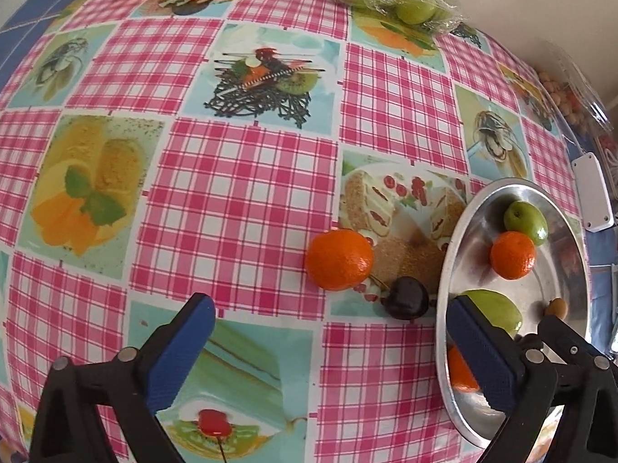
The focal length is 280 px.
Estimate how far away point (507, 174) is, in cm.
25.1
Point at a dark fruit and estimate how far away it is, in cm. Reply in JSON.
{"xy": [408, 298], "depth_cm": 16.1}
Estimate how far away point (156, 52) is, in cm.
18.6
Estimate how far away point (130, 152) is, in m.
0.158
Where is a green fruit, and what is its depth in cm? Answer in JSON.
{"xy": [523, 218], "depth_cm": 19.7}
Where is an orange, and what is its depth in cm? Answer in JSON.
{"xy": [340, 257], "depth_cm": 14.5}
